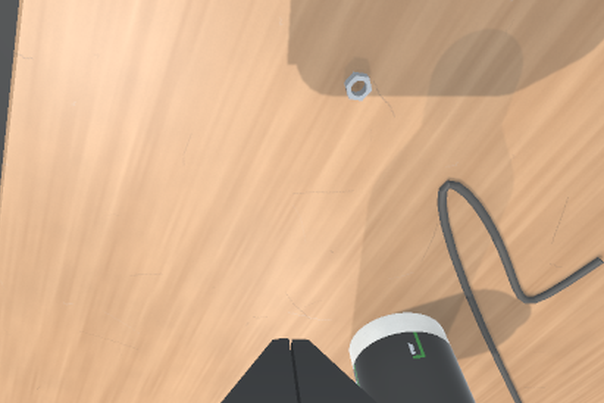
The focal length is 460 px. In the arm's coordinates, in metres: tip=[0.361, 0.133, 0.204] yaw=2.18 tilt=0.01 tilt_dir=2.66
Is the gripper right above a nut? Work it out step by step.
Nut: pixel (363, 90)
Going straight down, the gripper lands at: (269, 134)
Error right in the image ≈ 0.039 m
Error up in the image ≈ 0.021 m
Image right, in the arm's axes = (cos(yaw), sin(yaw)) = (cos(2.18), sin(2.18)) = (-0.572, 0.820)
Image up, in the arm's axes = (-sin(yaw), cos(yaw)) = (-0.820, -0.572)
Move = error right × image right + error up × image up = 0.039 × (-0.572, 0.820) + 0.021 × (-0.820, -0.572) = (-0.040, 0.020) m
Goal = tip + move = (0.361, 0.133) + (-0.040, 0.020) = (0.321, 0.153) m
Length of the move = √((-0.040)² + 0.020²) = 0.045 m
Lined up (within 0.02 m)? 0.045 ≥ 0.02, so no
